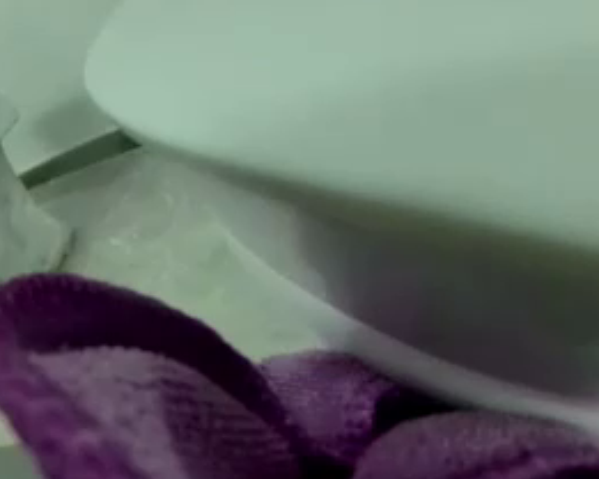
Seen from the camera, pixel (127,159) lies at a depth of 1121 mm.
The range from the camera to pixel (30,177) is 1259 mm.
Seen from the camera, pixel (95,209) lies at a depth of 995 mm.
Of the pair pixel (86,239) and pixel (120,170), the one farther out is pixel (120,170).
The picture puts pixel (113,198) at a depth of 992 mm.
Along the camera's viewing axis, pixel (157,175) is 979 mm out.
